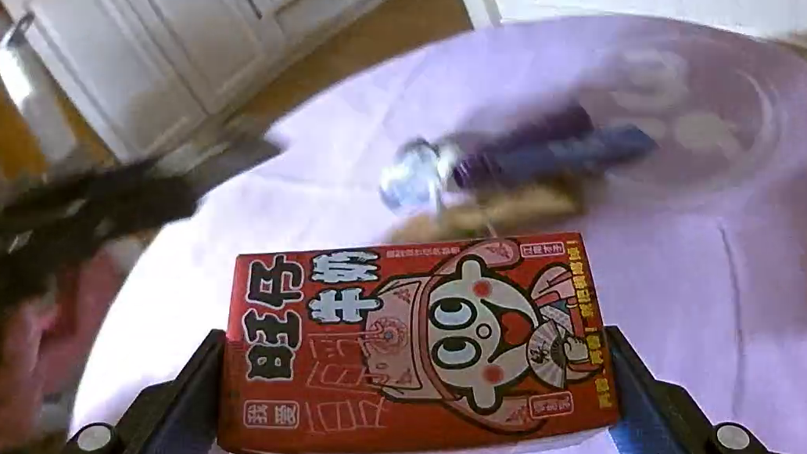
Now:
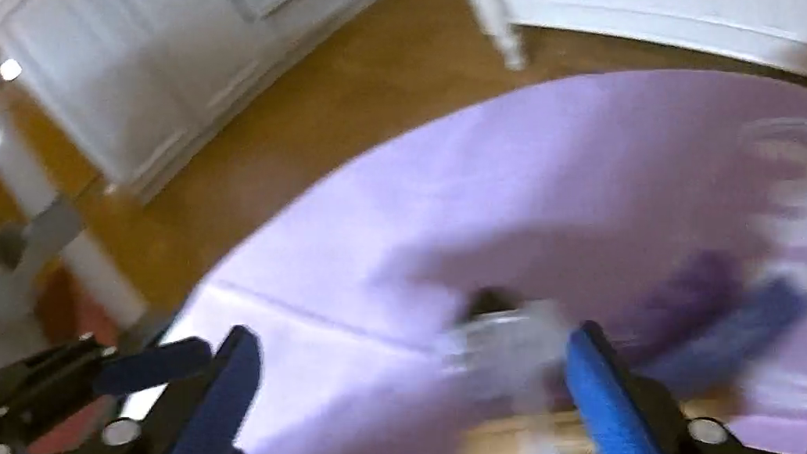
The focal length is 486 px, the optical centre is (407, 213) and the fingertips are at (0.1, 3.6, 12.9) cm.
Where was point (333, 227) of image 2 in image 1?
[317, 124]
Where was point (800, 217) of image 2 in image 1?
[657, 92]
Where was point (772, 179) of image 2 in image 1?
[637, 70]
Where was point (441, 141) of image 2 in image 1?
[402, 68]
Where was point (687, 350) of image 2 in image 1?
[543, 150]
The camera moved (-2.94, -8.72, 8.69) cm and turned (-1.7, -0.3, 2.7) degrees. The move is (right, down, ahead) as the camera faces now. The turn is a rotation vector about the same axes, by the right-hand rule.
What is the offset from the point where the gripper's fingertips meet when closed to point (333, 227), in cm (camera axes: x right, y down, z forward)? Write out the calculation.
Same point in image 1: (317, 124)
Lens distortion: small
Corrected for the turn = (317, 124) rotated by (1.7, 0.3, -2.7) degrees = (315, 113)
Disparity in y = 113 - 227 = -114 px
Pixels from centre = 113 - 213 = -100 px
Depth = (focal length * move down - pixels from centre * move ahead) / disparity = (486 * (-8.72) - (-100) * 8.69) / (-114) = (-4237.92 - (-869)) / (-114) = -3368.92 / (-114) = 29.6 cm
Right of the camera = (x - centre x) * depth / focal length = (333 - 407) * 29.6 / 486 = -4.5 cm
Down from the camera = (y - centre y) * depth / focal length = (227 - 213) * 29.6 / 486 = 0.9 cm
Offset = (right, down, depth) - fingertips = (-4.5, 0.9, 29.6) - (0.1, 3.6, 12.9) = (-4.6, -2.7, 16.7) cm
Would closing now pinch that exact spot? no
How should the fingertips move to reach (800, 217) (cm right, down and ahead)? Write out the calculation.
Same point in image 1: (657, 92)
Lens distortion: too large to triangulate
Depth ~ 16.3 cm
Right of the camera ~ 17.5 cm
Down from the camera ~ 0.2 cm
Offset = (right, down, depth) - fingertips = (17.5, 0.2, 16.3) - (0.1, 3.6, 12.9) = (17.4, -3.4, 3.4) cm
Would closing now pinch that exact spot? no
